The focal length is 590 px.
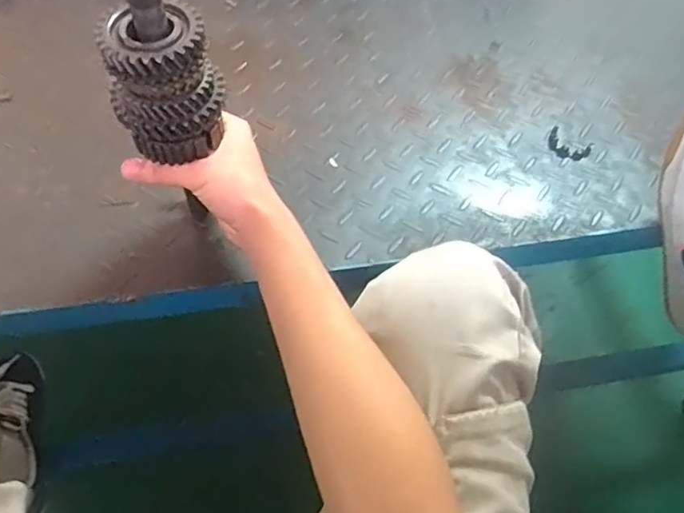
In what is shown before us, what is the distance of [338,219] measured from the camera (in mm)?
542

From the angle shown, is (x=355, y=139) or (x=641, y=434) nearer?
(x=355, y=139)

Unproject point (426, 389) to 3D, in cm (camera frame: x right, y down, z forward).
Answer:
(5.8, 9.1, 40.0)

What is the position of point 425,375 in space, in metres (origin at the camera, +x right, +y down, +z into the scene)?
(0.057, 0.081, 0.401)

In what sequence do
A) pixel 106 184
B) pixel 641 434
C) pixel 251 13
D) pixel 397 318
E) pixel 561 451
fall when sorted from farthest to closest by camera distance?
pixel 561 451, pixel 641 434, pixel 251 13, pixel 106 184, pixel 397 318

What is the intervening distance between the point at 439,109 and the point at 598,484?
102.3cm

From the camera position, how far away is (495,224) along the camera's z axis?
0.544m

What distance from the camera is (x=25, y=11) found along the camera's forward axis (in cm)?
67.8

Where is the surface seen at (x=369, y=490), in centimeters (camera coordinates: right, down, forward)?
(1.7, 14.0, 35.1)

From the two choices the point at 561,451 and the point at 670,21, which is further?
the point at 561,451

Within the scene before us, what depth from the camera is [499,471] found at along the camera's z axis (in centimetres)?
40.2

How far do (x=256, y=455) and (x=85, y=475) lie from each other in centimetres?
25.9

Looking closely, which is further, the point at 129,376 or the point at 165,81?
the point at 129,376

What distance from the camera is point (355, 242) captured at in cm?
52.9

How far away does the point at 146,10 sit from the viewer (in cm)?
34.9

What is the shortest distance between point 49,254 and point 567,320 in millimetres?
1081

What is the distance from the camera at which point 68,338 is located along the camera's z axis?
2.959ft

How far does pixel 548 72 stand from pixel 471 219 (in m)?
0.241

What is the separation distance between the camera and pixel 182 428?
874 millimetres

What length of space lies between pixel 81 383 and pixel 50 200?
448 mm

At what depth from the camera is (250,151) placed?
461 mm

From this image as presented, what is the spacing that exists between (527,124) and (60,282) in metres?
0.478

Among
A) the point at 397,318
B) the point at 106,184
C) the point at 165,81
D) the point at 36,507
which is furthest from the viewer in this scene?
the point at 36,507
